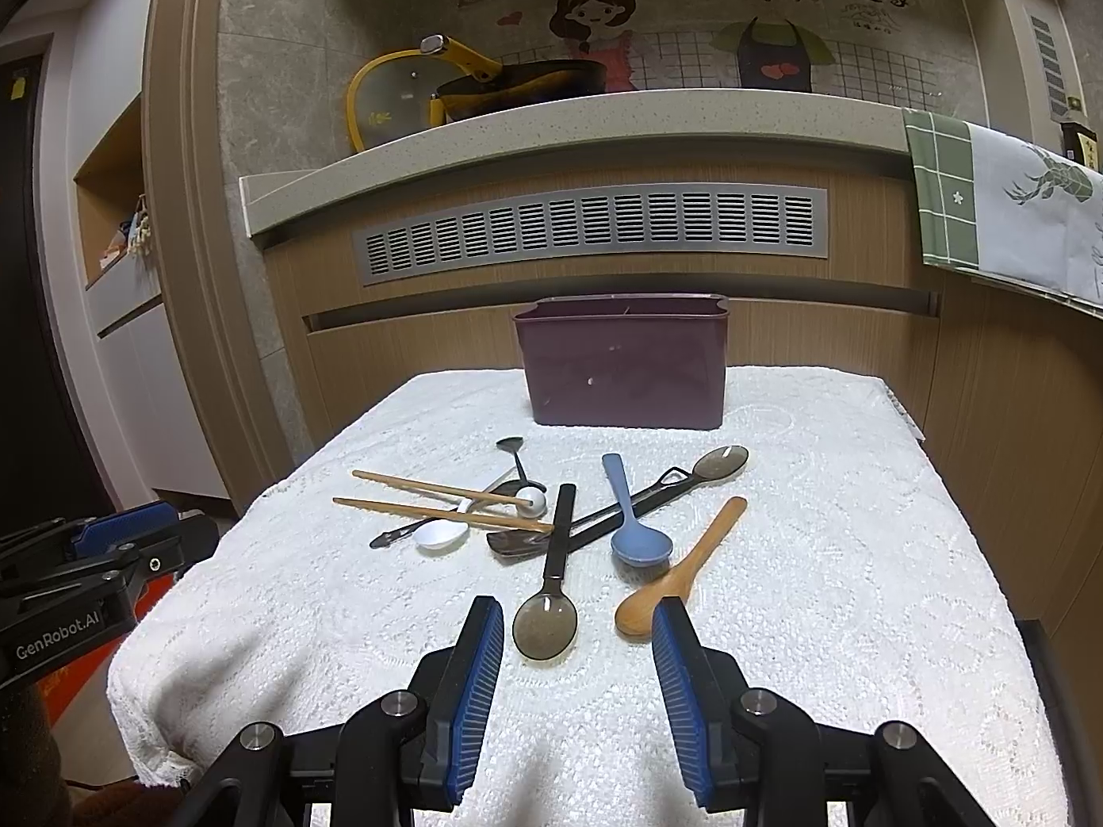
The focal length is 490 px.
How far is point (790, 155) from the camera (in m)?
0.388
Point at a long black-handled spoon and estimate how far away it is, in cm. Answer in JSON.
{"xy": [683, 478], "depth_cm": 35.4}
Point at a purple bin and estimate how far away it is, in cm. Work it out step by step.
Position in the image: (625, 359)
Endpoints: (521, 356), (725, 362)
Size in the image = sqrt((725 - 521)^2 + (362 - 356)^2) = 204 px
True size: about 17.6 cm
Distance = focal length * true size / size in the image = 490 * 17.6 / 204 = 42.3 cm
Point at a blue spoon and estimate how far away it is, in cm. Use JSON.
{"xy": [633, 530], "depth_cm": 29.4}
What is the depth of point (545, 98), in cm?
59.3
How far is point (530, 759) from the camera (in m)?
0.182
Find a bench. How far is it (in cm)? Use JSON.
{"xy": [857, 581], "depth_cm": 24.2}
